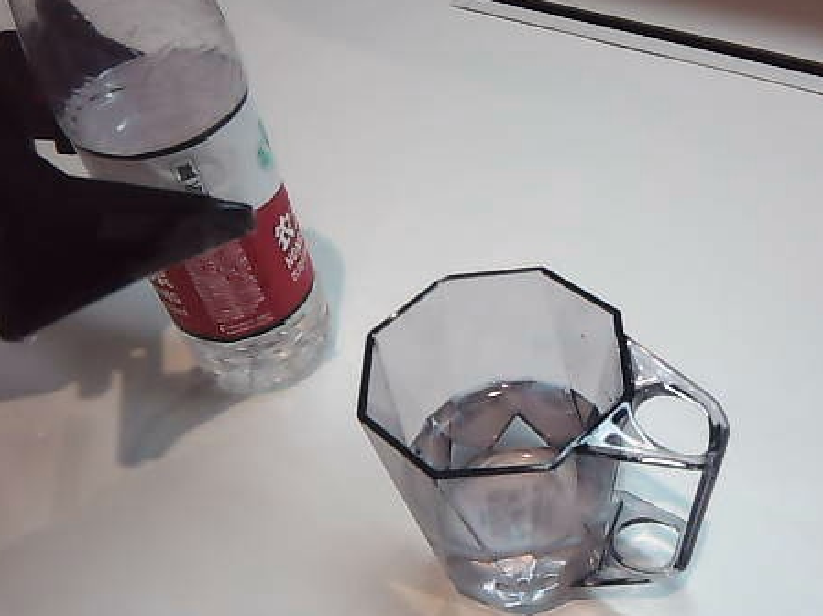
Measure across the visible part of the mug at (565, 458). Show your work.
True size ~ 12.5 cm
Edges: (457, 275), (638, 582)
Size in the image = sqrt((638 - 457)**2 + (582 - 275)**2) = 356 px
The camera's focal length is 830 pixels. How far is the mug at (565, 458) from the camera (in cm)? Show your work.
Depth = focal length * true size / size in the image = 830 * 12.5 / 356 = 29.1 cm
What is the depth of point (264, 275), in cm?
32.8
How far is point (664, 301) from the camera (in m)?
0.387
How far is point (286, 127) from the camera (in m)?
0.505
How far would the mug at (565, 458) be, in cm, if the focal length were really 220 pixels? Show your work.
Depth = focal length * true size / size in the image = 220 * 12.5 / 356 = 7.7 cm
